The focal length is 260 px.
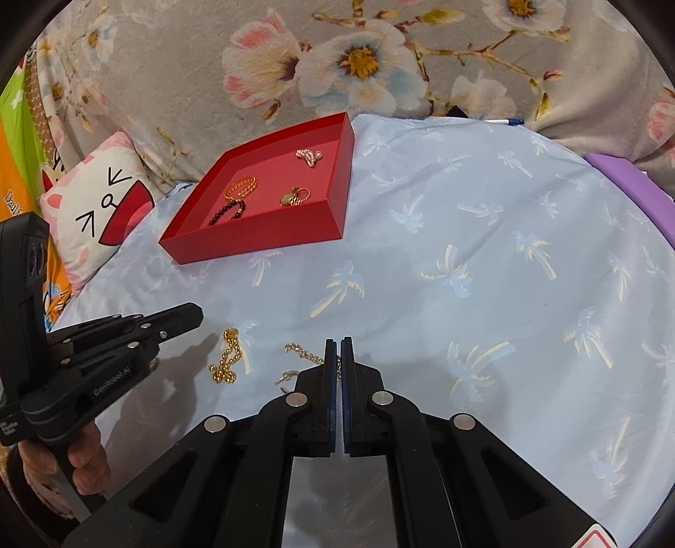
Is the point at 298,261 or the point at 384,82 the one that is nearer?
the point at 298,261

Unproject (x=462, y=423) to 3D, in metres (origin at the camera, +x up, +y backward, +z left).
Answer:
(-0.041, -0.063, -0.037)

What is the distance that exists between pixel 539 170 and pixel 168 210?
66.2cm

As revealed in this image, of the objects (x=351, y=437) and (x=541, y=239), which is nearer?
(x=351, y=437)

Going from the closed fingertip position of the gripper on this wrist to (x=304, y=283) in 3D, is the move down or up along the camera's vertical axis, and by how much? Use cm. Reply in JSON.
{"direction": "up", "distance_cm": 3.6}

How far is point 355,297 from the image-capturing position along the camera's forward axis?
0.652 ft

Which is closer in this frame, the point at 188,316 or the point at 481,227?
the point at 188,316

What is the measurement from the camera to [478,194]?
0.804 ft

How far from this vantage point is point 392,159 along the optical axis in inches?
12.60

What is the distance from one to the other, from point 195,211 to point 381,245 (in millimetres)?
296

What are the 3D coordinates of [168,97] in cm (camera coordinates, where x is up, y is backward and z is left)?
(40.7, -36.9, 37.3)

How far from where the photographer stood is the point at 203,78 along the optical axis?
34.3 cm

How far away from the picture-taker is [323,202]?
216 millimetres

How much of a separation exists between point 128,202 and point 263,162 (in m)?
0.39

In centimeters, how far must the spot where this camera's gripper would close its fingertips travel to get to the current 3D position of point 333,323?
5.9

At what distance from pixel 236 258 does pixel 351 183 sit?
0.547ft

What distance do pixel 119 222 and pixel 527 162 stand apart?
823mm

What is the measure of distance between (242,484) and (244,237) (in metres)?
0.25

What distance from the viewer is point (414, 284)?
0.630 ft

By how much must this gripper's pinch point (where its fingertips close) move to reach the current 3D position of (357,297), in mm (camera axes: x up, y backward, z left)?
(26, -69, -13)

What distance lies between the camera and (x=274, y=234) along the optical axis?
254mm

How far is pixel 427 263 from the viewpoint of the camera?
0.665ft

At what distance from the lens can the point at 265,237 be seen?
25.9 cm

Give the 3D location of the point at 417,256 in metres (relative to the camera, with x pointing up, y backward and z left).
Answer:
(0.023, -0.212, -0.066)

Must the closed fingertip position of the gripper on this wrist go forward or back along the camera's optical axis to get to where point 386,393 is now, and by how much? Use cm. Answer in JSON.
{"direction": "back", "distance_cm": 5.0}

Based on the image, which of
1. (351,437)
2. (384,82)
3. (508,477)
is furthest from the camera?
(384,82)

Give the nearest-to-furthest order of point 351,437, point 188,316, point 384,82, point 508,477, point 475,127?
point 508,477 → point 351,437 → point 188,316 → point 475,127 → point 384,82
